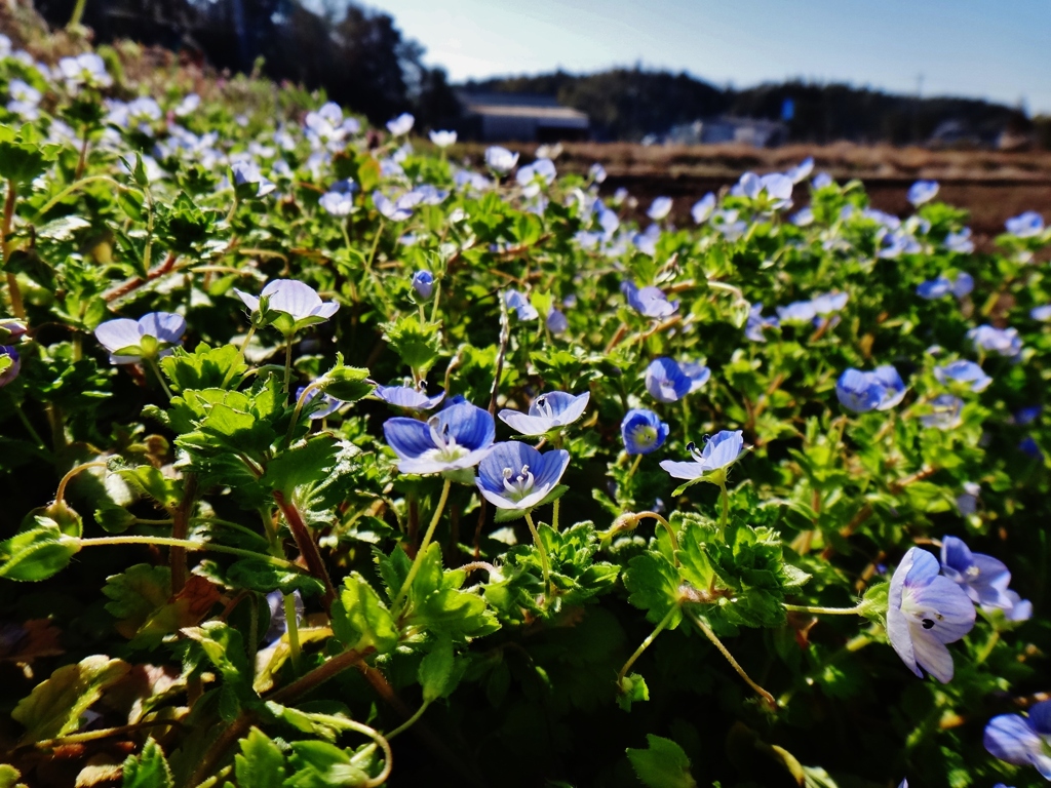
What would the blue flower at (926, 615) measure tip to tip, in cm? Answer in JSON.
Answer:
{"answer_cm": 1.1}
